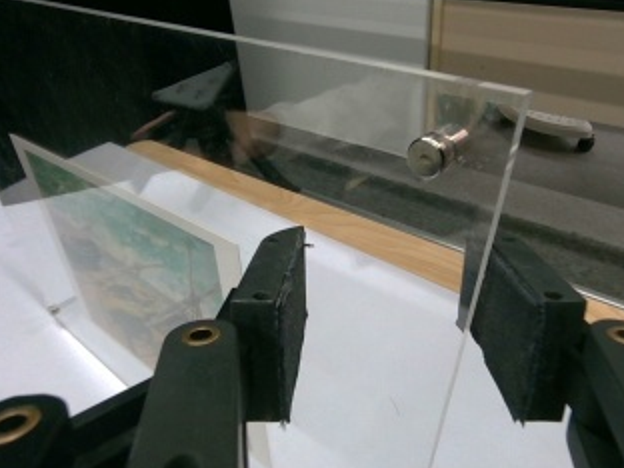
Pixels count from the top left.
The distance from the camera to the metal stud near [433, 151] comes out to 0.079 metres.
From the viewpoint of this photo, pixel [271, 347] is 0.076 metres away.
The distance from the camera to pixel [587, 151] is 1.573 metres.
